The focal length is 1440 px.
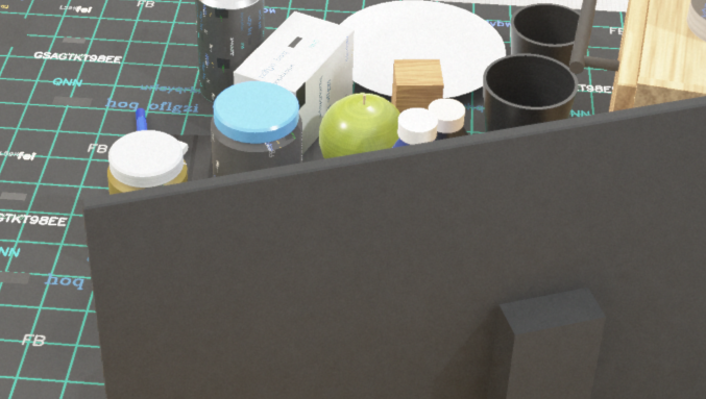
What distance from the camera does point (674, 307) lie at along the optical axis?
2.870 feet

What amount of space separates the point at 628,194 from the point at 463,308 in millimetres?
112

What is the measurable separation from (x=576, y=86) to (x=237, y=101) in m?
0.31

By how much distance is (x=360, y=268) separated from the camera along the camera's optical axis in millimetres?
776

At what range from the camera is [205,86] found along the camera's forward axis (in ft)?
4.66

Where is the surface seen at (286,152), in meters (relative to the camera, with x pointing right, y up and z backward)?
(-0.055, 0.039, -1.190)

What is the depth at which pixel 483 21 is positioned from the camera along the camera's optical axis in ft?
5.01

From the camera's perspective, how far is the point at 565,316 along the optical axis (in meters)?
0.82

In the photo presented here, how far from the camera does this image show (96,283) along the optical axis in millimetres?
729

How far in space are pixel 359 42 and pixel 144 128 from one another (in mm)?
257

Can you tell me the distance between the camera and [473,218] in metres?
0.78

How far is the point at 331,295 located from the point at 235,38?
0.63 meters

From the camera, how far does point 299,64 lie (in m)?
1.34

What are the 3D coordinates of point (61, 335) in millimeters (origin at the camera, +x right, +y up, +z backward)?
(-240, -112, -1183)

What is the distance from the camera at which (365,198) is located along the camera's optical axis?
29.32 inches

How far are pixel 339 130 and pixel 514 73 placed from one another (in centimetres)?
17.5

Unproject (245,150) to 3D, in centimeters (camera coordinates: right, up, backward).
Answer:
(-8.8, 4.0, -117.7)
